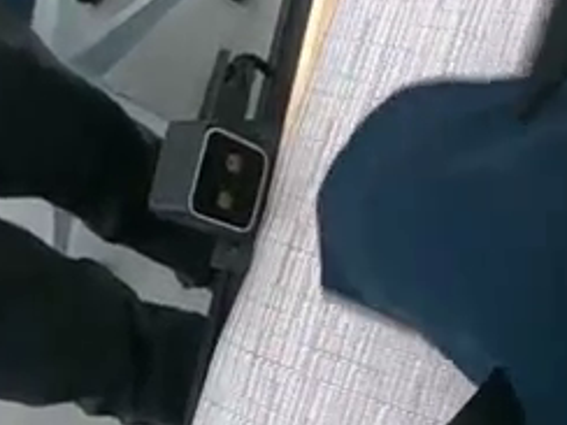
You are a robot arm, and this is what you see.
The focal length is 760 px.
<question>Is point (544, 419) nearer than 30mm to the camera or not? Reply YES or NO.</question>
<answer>NO</answer>
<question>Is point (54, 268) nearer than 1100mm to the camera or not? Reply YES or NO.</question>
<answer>YES</answer>
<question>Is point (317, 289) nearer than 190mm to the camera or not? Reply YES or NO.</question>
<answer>NO</answer>
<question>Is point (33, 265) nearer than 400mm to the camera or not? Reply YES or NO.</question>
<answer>NO</answer>
